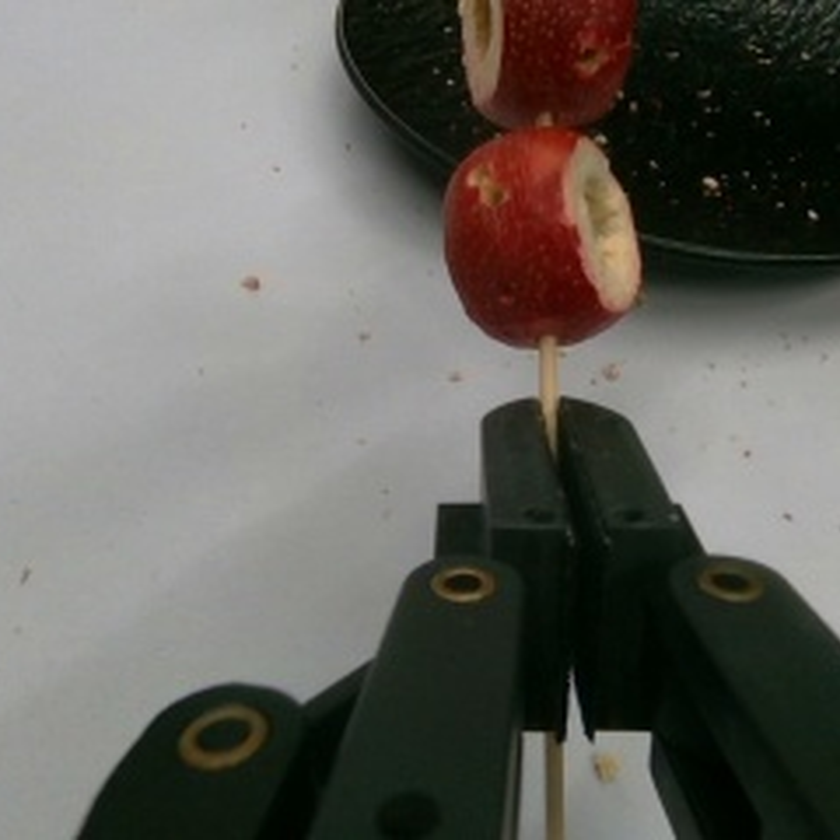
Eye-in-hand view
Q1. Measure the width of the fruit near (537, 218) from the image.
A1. 0.9 in.

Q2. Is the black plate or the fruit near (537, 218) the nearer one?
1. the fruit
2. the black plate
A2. 1.

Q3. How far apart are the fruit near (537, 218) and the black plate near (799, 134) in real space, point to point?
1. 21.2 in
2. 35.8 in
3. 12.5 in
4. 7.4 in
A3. 4.

